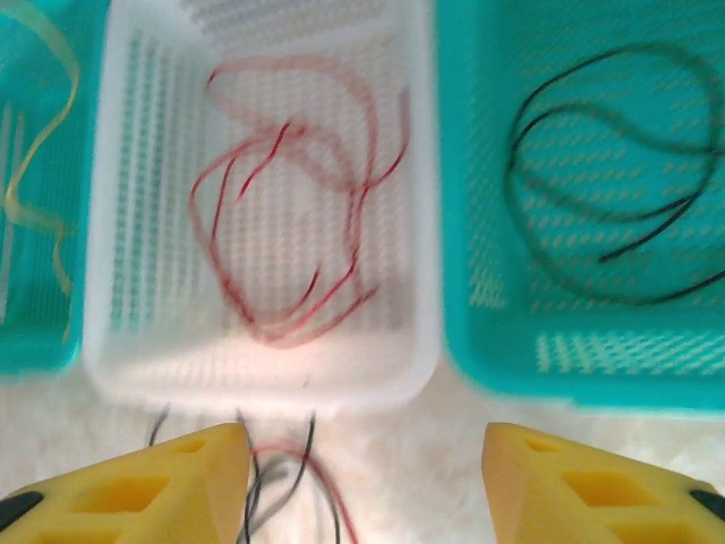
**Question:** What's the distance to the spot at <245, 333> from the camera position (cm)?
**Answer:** approx. 39.5cm

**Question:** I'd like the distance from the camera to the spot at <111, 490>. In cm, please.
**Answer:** approx. 6.9cm

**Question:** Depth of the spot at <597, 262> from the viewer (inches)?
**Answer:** approx. 12.2in

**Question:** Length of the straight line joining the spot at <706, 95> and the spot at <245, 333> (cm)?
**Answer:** approx. 39.2cm

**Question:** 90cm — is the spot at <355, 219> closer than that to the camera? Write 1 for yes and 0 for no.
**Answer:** 1

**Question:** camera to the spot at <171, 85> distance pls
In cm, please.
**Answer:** approx. 40.1cm

